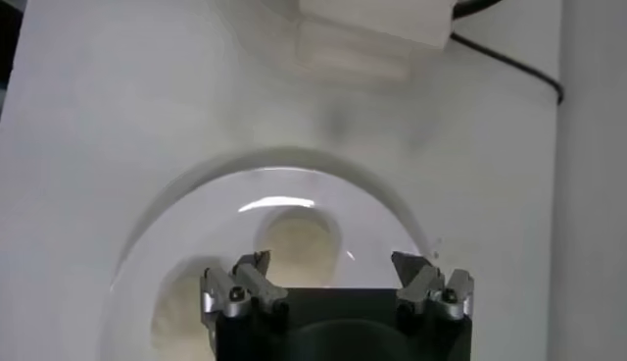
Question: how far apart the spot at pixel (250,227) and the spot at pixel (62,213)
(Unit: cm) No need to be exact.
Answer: approximately 17 centimetres

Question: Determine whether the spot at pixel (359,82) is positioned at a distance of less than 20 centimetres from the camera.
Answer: nope

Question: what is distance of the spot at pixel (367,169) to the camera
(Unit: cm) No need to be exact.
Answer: approximately 36 centimetres

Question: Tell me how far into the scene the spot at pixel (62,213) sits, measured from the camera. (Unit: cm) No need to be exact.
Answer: approximately 30 centimetres

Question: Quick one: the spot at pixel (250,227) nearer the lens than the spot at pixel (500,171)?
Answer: yep

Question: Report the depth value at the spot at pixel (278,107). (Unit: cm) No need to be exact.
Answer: approximately 35 centimetres

